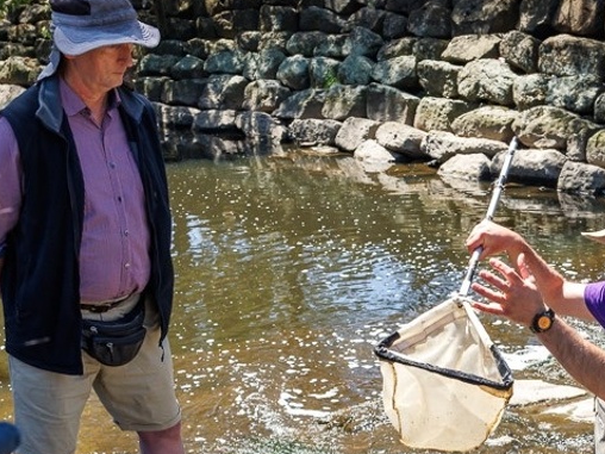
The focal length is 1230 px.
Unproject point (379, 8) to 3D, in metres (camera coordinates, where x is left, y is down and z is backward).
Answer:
(-1.02, -2.81, -16.10)

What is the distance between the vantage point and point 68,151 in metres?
3.15

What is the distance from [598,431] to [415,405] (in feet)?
1.54

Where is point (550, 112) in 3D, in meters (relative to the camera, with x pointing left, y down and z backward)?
(-2.57, -1.19, -12.58)

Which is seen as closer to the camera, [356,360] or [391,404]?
[391,404]

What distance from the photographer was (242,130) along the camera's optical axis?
689 inches

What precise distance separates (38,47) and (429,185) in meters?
10.9

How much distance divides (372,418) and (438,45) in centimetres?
973

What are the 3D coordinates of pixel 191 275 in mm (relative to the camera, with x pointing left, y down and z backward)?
(833, 380, -9521)

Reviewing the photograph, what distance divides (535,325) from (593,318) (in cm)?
62

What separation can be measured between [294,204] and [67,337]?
9126 millimetres

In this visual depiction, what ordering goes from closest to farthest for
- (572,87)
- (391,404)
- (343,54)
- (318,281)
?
(391,404) < (318,281) < (572,87) < (343,54)

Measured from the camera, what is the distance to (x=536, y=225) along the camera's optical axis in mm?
10451

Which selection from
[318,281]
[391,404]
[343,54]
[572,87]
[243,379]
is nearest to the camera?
[391,404]

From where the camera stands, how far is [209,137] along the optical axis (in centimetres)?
1765

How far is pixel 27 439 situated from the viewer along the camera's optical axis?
3315 mm

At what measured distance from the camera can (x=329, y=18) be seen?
55.6ft

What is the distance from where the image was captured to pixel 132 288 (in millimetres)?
3244

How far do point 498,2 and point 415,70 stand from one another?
143cm

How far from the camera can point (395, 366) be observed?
2.95 m

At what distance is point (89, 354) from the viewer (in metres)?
3.25

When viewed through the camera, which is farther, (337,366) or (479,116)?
(479,116)
